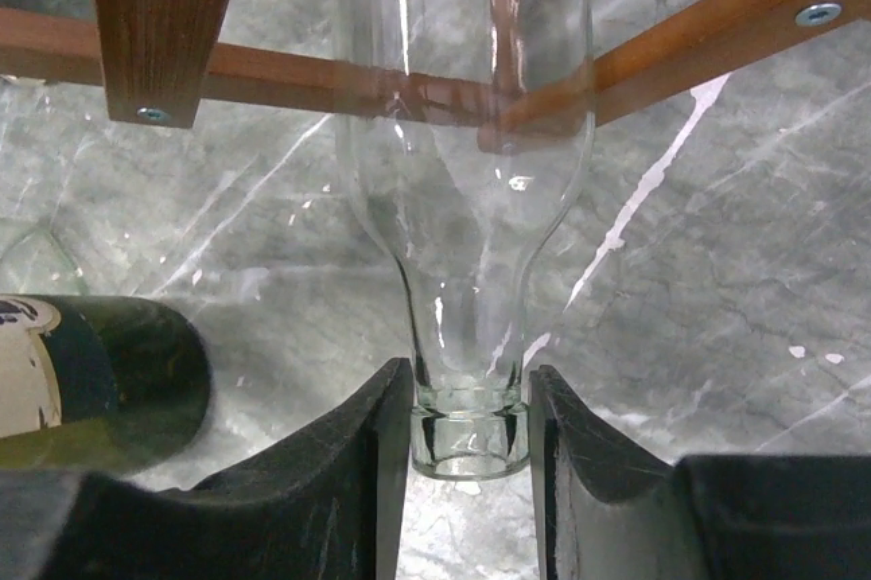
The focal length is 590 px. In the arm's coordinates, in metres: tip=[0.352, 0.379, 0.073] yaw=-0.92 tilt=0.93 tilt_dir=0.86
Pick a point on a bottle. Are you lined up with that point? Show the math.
Bottle: at (65, 380)
Going straight down, the gripper lands at: (475, 377)
Gap right in the picture ≈ -0.137 m
Gap up in the picture ≈ -0.004 m
Picture right, in the arm's axes = (cos(yaw), sin(yaw)) = (cos(-0.92), sin(-0.92)) = (0.606, -0.796)
Picture up, in the arm's axes = (-sin(yaw), cos(yaw)) = (0.796, 0.606)
Move = gap right * picture right + gap up * picture up = -0.137 * (0.606, -0.796) + (-0.004) * (0.796, 0.606) = (-0.086, 0.107) m
New position = tip + move = (0.352, 0.379) + (-0.086, 0.107) = (0.266, 0.486) m
Distance to move = sqrt((-0.086)^2 + 0.107^2) = 0.137 m
Lined up (within 0.02 m)? 0.137 >= 0.02, so no
